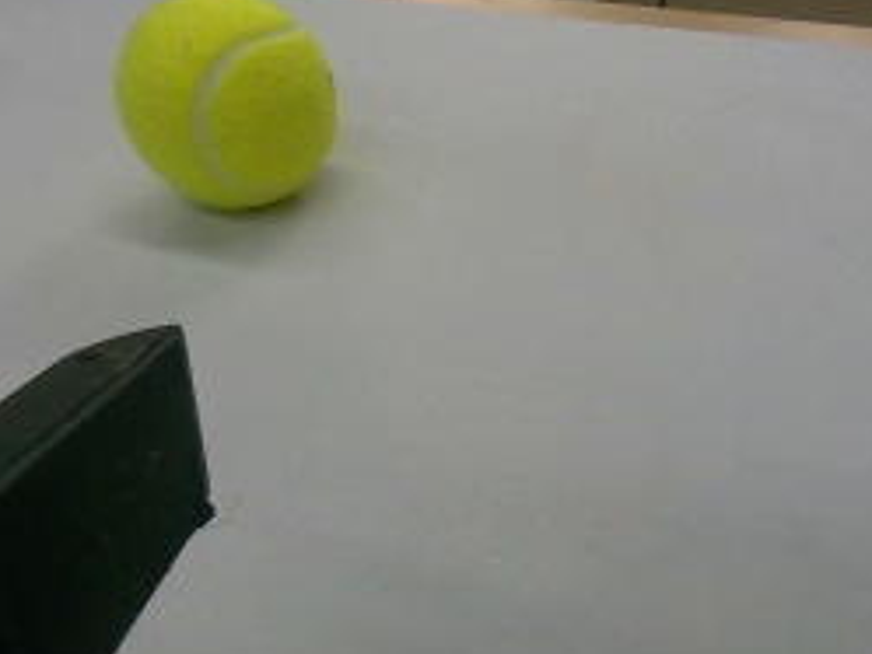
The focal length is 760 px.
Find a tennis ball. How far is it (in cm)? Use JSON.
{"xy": [222, 82], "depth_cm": 21.7}
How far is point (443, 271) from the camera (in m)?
0.23
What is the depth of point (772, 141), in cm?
29.3
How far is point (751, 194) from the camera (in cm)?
26.4
